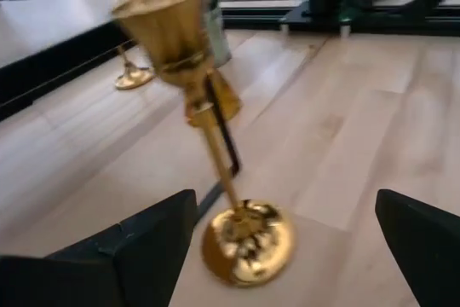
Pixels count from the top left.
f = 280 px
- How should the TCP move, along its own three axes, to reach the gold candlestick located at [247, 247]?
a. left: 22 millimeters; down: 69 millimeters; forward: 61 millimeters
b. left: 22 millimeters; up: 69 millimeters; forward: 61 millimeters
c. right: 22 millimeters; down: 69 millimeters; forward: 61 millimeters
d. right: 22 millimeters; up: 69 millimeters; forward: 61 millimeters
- a
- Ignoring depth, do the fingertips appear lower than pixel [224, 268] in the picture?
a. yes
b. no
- b
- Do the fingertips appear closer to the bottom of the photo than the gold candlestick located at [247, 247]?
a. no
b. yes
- a
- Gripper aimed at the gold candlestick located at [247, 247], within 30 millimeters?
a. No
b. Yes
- a
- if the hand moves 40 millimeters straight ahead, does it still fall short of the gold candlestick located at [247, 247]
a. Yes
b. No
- a
